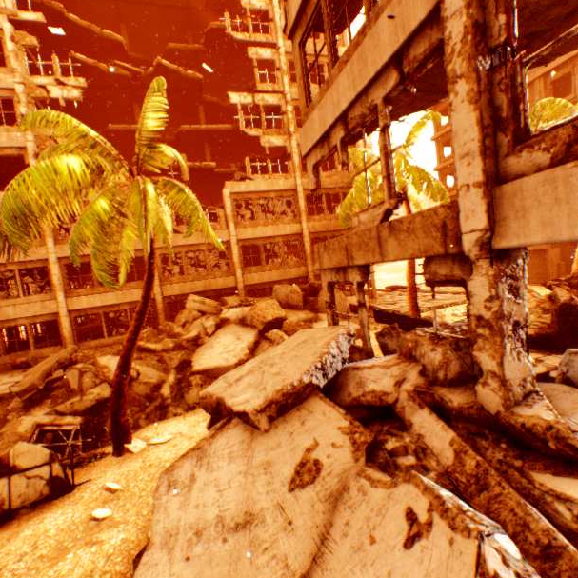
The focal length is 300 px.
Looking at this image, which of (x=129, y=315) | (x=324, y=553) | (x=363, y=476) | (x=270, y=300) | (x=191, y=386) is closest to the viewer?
(x=324, y=553)

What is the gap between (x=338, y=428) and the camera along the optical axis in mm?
4353

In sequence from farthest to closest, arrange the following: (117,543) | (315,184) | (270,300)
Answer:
(270,300)
(315,184)
(117,543)

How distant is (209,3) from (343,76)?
2578 centimetres

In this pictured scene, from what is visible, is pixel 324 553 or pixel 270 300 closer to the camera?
pixel 324 553

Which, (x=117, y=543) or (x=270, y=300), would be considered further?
(x=270, y=300)

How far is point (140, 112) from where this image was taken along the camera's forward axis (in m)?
24.7

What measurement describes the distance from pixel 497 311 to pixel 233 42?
27.8m

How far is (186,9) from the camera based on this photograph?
23.7 m

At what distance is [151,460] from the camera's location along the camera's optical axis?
6.29 meters

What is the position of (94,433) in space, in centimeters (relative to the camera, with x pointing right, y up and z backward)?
(-540, -403, -836)

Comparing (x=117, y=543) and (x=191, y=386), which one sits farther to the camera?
(x=191, y=386)

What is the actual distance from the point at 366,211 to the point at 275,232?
49.6ft

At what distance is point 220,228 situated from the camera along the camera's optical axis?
64.7 feet

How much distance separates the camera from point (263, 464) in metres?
4.15

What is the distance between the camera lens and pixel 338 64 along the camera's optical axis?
20.2ft

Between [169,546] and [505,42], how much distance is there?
262 inches

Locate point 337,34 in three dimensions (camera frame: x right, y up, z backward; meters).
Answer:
(1.31, 6.85, -8.38)

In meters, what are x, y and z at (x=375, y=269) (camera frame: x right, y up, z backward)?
(16.31, 3.71, -57.58)

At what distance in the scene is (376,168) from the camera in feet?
55.9

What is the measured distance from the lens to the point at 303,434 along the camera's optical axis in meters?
4.41

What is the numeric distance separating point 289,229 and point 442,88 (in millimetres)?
15031

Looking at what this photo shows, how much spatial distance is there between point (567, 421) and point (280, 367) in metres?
4.12
